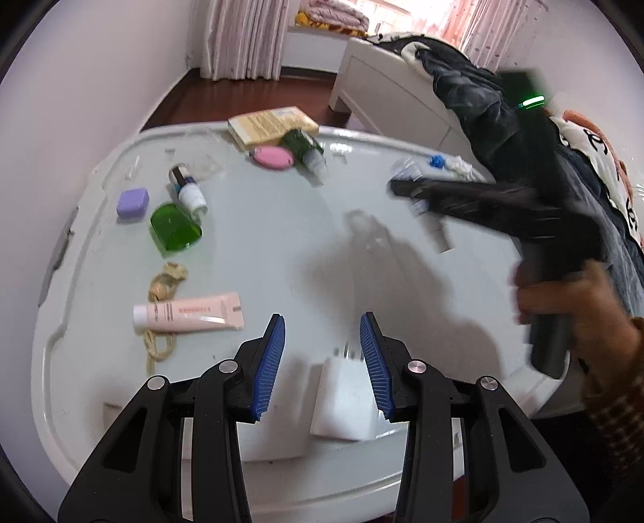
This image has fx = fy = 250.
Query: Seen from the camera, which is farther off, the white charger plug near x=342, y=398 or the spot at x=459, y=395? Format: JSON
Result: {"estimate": "white charger plug near x=342, y=398"}
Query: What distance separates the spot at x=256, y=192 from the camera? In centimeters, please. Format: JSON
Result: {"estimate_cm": 24}
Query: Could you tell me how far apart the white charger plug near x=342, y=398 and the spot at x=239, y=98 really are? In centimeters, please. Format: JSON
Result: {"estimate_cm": 156}
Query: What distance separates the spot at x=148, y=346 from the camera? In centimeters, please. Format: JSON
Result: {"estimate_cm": 13}
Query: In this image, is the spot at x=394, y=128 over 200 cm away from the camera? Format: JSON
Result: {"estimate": false}
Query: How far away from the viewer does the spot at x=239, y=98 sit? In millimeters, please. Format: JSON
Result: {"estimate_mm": 1172}
